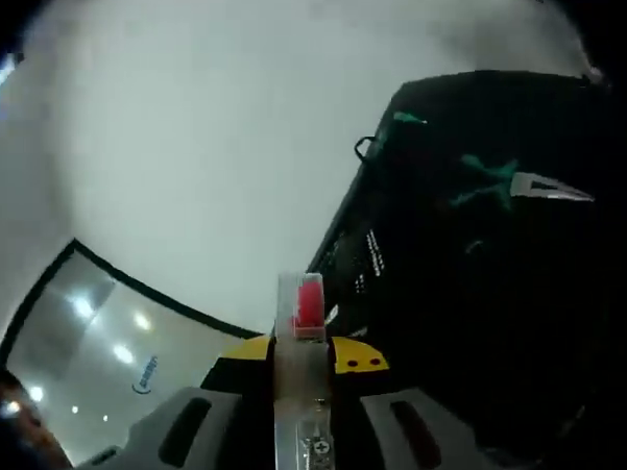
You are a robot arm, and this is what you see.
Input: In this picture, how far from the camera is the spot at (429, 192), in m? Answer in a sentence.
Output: The camera sees the spot at (429, 192) at a depth of 0.186 m.
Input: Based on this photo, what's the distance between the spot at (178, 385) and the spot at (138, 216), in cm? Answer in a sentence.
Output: distance from the spot at (178, 385) to the spot at (138, 216) is roughly 80.4 cm
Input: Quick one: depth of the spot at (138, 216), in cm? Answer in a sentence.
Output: Looking through the camera, the spot at (138, 216) is about 71.1 cm away.
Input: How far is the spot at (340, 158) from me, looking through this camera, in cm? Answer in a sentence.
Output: In this image, the depth of the spot at (340, 158) is roughly 55.4 cm.
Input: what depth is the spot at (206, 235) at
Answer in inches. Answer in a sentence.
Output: The spot at (206, 235) has a depth from the camera of 28.9 in.
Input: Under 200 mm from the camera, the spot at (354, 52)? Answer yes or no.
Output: no
